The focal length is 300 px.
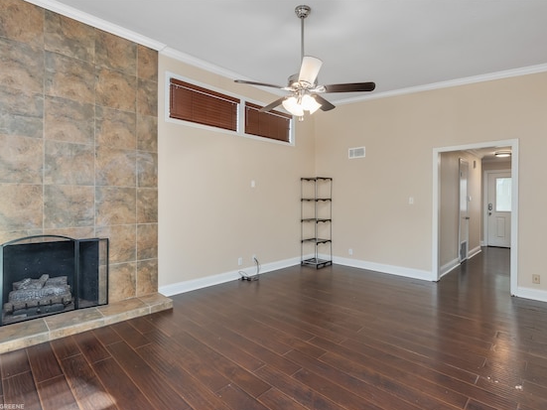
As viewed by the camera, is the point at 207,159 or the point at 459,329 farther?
the point at 207,159

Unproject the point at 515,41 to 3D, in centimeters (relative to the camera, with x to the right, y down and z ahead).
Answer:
(275, -186, 346)

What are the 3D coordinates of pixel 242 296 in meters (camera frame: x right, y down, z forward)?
(-0.42, 1.23, 4.05)

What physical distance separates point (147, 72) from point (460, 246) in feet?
20.9

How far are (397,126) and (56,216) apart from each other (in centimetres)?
511

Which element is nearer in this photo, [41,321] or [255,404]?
[255,404]

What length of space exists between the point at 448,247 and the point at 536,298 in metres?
1.61

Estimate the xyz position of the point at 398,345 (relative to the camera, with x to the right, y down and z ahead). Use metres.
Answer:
(1.14, 1.28, 2.74)

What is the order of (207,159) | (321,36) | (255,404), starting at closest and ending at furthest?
(255,404) < (321,36) < (207,159)

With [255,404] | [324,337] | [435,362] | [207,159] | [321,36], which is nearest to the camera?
[255,404]

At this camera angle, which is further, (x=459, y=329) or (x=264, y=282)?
(x=264, y=282)

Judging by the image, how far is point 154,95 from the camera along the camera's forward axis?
12.6ft

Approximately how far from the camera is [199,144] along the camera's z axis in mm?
4314

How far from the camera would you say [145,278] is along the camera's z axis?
3.75m

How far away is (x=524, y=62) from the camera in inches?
156

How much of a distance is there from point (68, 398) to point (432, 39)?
4.74m

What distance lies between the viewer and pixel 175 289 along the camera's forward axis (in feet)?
13.4

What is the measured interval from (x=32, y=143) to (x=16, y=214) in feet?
2.35

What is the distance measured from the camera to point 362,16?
3.04 meters

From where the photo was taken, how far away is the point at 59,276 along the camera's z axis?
319 centimetres

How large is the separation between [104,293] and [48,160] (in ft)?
5.11

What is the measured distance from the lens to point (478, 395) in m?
2.04

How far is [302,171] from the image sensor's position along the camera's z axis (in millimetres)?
6024
